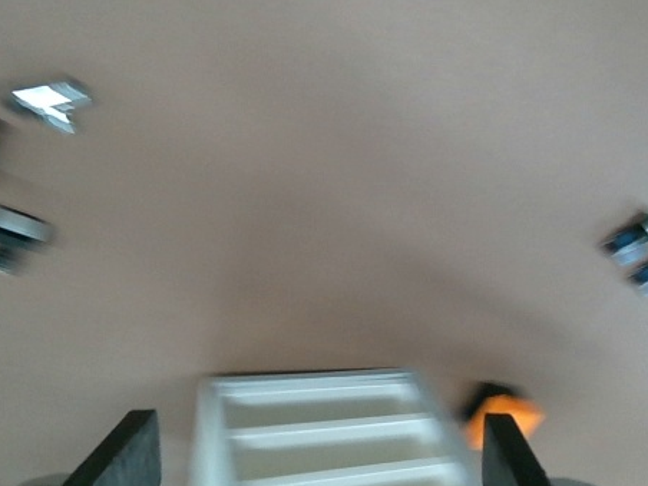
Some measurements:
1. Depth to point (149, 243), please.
Around 59.1 cm.
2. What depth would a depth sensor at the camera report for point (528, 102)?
It's roughly 61.1 cm from the lens.
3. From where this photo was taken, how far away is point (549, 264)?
Depth: 74.9 cm.
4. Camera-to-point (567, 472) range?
103.6 cm from the camera.
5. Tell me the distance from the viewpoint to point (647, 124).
Point (647, 124) sits about 66.6 cm away.
